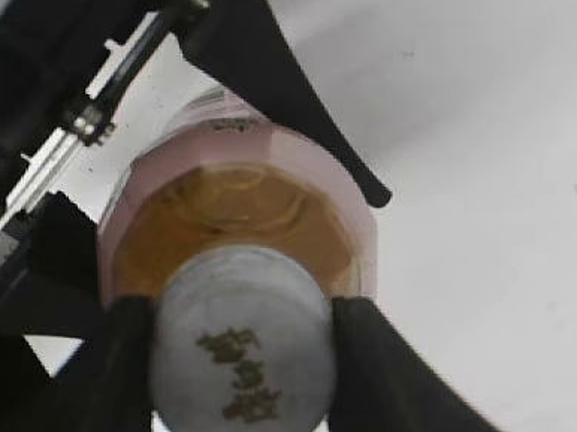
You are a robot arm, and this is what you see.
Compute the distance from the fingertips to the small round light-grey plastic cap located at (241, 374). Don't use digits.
eleven millimetres
